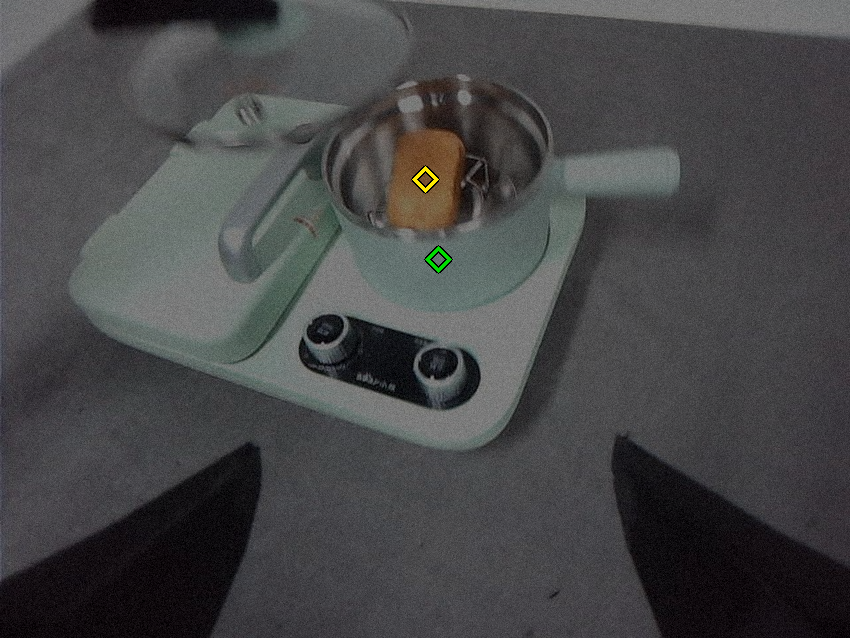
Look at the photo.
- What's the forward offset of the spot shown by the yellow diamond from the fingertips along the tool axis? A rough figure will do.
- 0.30 m
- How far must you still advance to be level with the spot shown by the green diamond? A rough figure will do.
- 0.26 m
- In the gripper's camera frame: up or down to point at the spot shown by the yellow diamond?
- up
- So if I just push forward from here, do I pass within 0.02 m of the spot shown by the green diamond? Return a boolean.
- false
